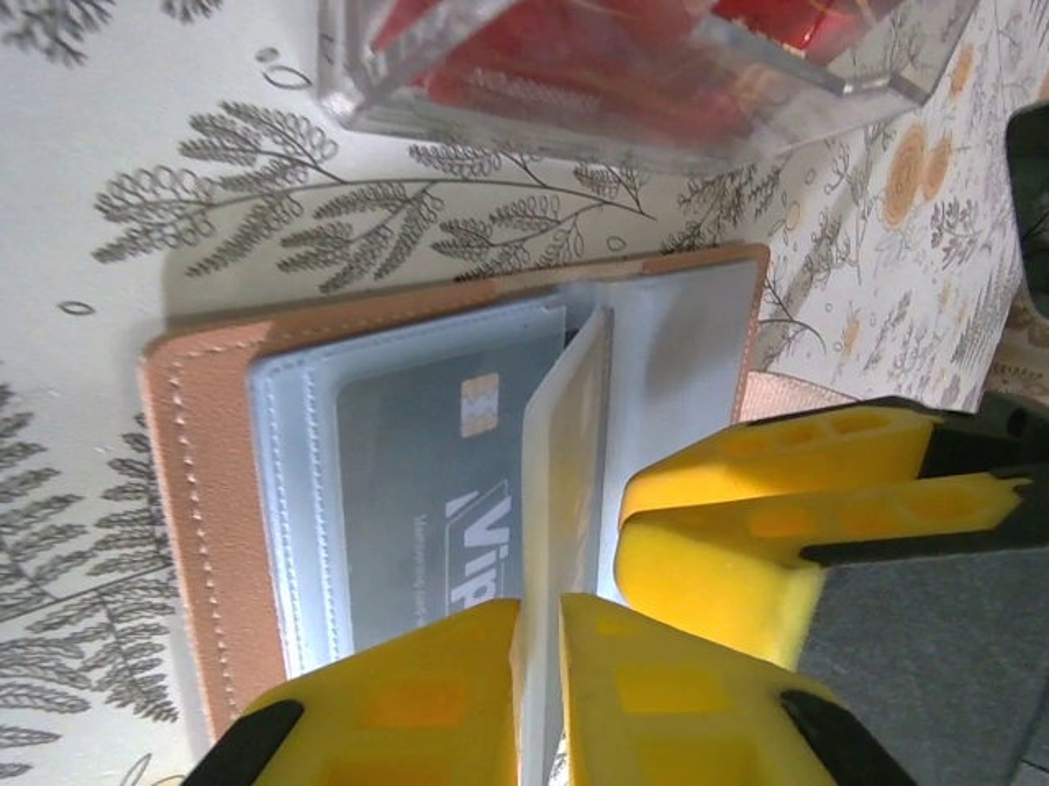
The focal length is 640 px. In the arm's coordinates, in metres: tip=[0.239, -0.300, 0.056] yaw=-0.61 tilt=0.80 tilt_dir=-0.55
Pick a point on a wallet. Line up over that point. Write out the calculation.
Wallet: at (387, 459)
Going straight down, the gripper lands at: (420, 542)
Gap right in the image ~ -0.005 m
Gap up in the image ~ 0.019 m
Image right, in the arm's axes = (cos(yaw), sin(yaw)) = (cos(-0.61), sin(-0.61)) = (0.820, -0.573)
Image up, in the arm's axes = (-sin(yaw), cos(yaw)) = (0.573, 0.820)
Move = gap right * image right + gap up * image up = -0.005 * (0.820, -0.573) + 0.019 * (0.573, 0.820) = (0.007, 0.018) m
Target = tip + move = (0.239, -0.300) + (0.007, 0.018) = (0.246, -0.282) m
Length of the move = sqrt(0.007**2 + 0.018**2) = 0.019 m
Lined up already (within 0.02 m)? 0.019 < 0.02, so yes
